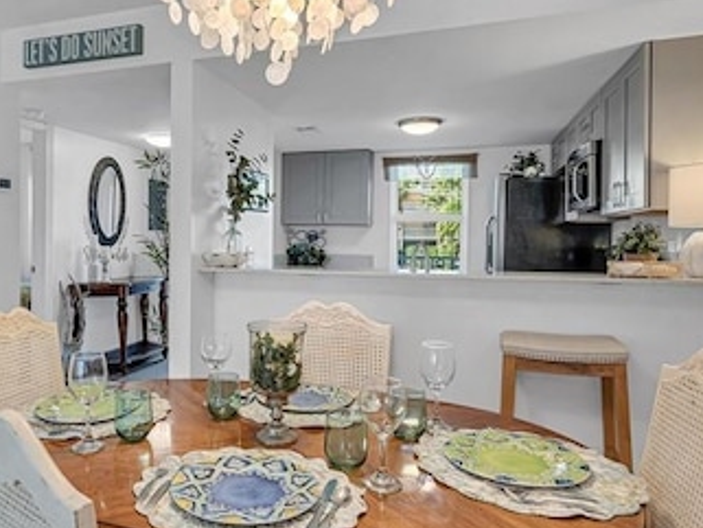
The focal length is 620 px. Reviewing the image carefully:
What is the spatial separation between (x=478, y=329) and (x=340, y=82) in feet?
5.40

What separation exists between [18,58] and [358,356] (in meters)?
2.55

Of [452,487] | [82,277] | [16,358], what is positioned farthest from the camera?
[82,277]

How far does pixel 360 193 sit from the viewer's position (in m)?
6.36

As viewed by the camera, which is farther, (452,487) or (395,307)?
(395,307)

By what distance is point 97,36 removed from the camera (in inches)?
120

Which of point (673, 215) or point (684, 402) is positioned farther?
point (673, 215)

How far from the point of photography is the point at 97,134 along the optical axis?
5.08 meters

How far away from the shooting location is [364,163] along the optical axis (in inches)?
250

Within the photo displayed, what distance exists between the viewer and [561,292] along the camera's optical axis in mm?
2850

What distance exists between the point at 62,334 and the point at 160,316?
1303mm

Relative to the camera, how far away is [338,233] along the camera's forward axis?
262 inches

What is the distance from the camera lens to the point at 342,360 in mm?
2203

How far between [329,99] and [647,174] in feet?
6.24

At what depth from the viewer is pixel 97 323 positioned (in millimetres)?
5285

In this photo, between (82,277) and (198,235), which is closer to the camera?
(198,235)

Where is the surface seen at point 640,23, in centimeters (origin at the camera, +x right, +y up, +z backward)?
(112, 97, -278)

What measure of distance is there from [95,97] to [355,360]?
2.59 metres

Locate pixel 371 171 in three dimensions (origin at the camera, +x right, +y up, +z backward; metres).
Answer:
(0.14, 0.92, -6.39)

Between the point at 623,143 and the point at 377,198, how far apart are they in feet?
10.7

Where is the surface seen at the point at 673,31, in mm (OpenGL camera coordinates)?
(1297, 966, -2905)

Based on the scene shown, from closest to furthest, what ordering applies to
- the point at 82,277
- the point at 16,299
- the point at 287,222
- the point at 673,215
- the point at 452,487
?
the point at 452,487 < the point at 673,215 < the point at 16,299 < the point at 82,277 < the point at 287,222

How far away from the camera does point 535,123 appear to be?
17.2ft
